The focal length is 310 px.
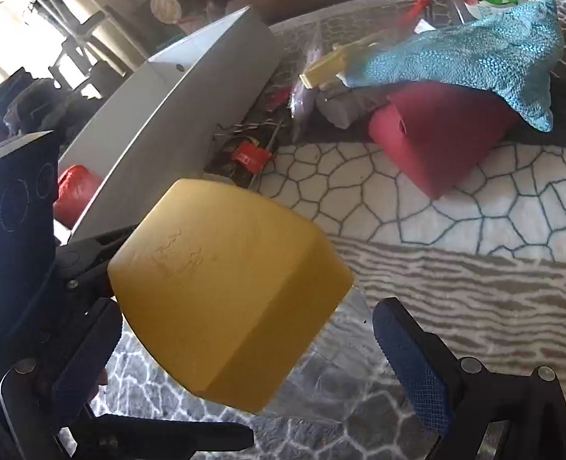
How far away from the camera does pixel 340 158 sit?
24.3 centimetres

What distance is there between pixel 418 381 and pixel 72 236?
28.0 cm

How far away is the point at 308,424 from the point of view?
0.508ft

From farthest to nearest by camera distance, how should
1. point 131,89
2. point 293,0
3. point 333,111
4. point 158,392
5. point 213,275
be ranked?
point 293,0
point 131,89
point 333,111
point 158,392
point 213,275

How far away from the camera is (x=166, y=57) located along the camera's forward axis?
1.629ft

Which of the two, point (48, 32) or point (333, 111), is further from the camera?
point (48, 32)

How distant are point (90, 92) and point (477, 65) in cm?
134.4

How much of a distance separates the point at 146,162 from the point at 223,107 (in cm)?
13.1

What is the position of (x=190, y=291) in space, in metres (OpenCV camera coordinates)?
(-0.031, 0.022, 0.102)

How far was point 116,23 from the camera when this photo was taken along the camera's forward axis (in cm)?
107.6

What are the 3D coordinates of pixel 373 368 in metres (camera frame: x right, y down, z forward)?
(0.051, 0.076, 0.154)

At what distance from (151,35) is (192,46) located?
1.61 meters

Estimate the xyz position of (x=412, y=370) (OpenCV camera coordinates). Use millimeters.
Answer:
(42, 44, 85)

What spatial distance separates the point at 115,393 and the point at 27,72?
1413 millimetres

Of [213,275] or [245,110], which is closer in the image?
[213,275]

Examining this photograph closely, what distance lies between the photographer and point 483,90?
146mm

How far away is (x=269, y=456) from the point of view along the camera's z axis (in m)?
0.15

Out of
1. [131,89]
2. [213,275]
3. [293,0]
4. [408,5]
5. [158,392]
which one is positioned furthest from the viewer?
[293,0]

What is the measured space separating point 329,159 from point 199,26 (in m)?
1.46

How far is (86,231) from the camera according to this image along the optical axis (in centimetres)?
24.6

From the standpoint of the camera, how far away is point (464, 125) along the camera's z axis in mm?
157

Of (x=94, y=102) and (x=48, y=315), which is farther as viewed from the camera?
(x=94, y=102)

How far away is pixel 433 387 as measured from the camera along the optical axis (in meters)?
0.07
